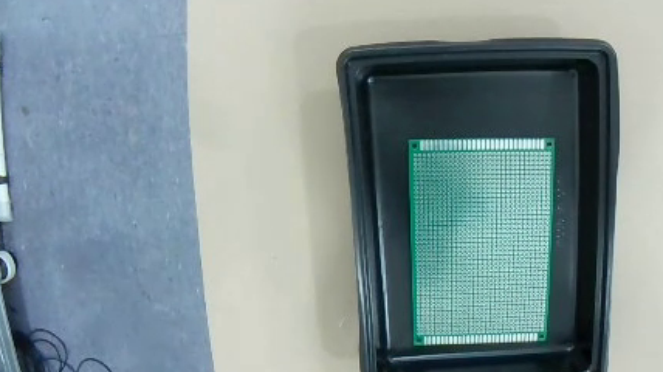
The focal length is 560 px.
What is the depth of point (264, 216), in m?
0.311
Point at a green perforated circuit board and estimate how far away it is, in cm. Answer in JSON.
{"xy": [479, 191], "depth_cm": 30.1}
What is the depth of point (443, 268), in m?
0.315
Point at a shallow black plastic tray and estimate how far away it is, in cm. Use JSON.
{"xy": [532, 89], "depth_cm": 28.3}
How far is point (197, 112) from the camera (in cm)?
29.4
